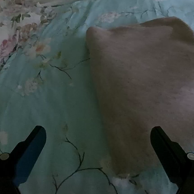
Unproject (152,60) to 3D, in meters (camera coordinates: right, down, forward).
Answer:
(0.095, -0.061, 0.219)

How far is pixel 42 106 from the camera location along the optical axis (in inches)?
10.41

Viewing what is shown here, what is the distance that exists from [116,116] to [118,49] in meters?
0.13

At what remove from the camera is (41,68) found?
0.34 meters

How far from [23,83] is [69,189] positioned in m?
0.27

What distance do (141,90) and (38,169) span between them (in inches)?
7.93

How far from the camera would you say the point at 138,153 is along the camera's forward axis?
0.15 m

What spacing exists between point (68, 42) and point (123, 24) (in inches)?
6.79

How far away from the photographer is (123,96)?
0.19m

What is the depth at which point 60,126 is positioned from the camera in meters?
0.23

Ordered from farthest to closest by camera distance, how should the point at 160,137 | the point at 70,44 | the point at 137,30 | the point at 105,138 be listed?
the point at 70,44
the point at 137,30
the point at 105,138
the point at 160,137

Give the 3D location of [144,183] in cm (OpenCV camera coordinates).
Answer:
(6.1, 11.6, 15.2)

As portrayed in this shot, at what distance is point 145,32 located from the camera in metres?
0.27

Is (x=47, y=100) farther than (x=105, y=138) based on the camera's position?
Yes

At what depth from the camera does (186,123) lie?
0.16 meters

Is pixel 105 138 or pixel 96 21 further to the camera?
pixel 96 21

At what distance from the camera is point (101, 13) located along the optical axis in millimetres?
419
